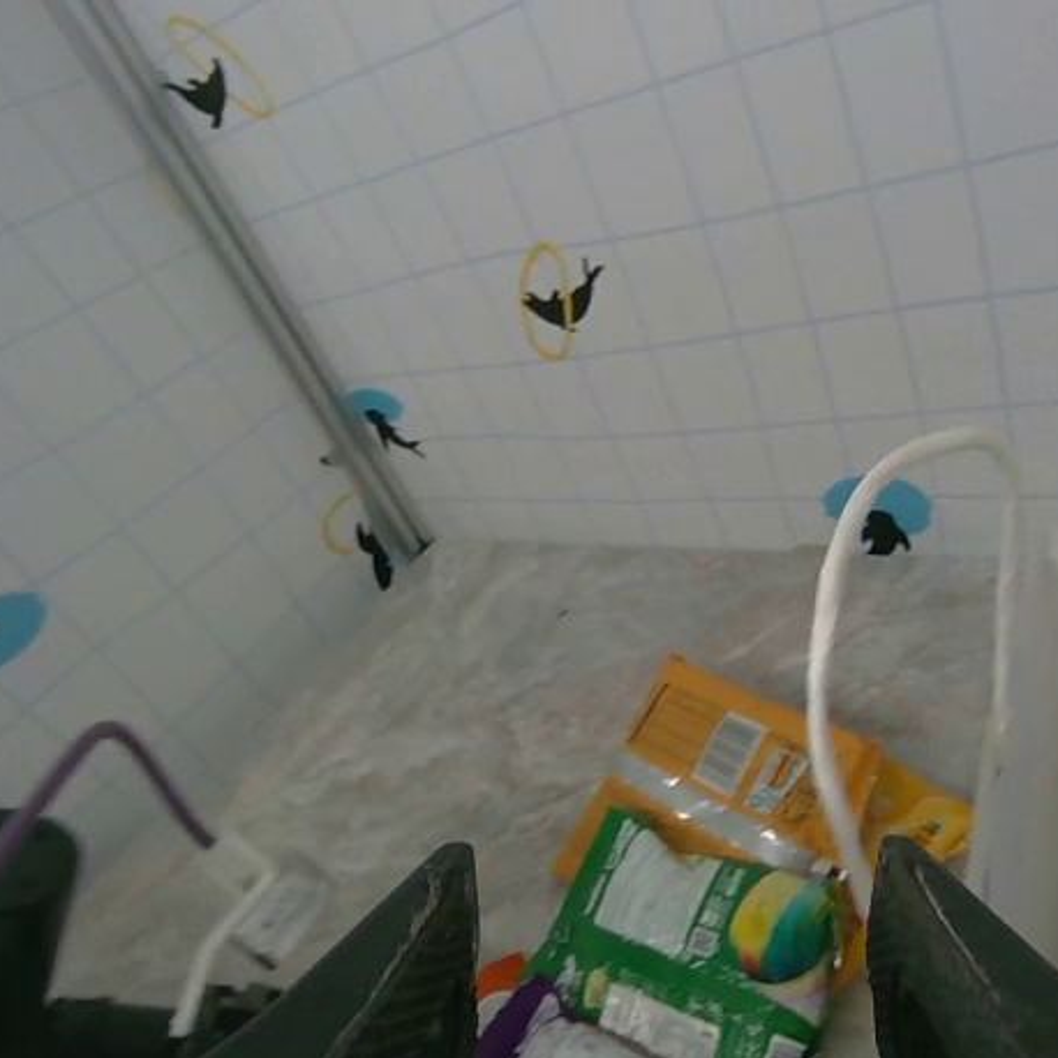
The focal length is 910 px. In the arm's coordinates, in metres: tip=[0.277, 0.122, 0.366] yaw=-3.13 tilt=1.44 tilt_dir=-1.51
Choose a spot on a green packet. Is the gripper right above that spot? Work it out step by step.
Green packet: at (698, 957)
Spot straight below the gripper: below the picture
Gap right in the picture ≈ -0.097 m
Gap up in the picture ≈ 0.190 m
Picture right, in the arm's axes = (cos(yaw), sin(yaw)) = (cos(-3.13), sin(-3.13)) = (-1.000, -0.012)
Picture up, in the arm's axes = (-sin(yaw), cos(yaw)) = (0.012, -1.000)
Move = gap right × picture right + gap up × picture up = -0.097 × (-1.000, -0.012) + 0.190 × (0.012, -1.000) = (0.099, -0.189) m
Goal = tip + move = (0.277, 0.122) + (0.099, -0.189) = (0.376, -0.067) m
Length of the move = √(0.099² + (-0.189)²) = 0.213 m
Lined up (within 0.02 m)? 0.213 ≥ 0.02, so no
